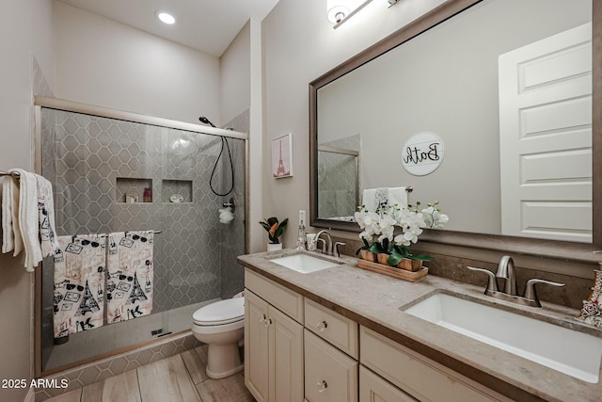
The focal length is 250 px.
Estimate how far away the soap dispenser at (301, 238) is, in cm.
180.0
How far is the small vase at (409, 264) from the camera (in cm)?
109.3
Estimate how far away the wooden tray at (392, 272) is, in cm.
112.4
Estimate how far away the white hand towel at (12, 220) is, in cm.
117.3
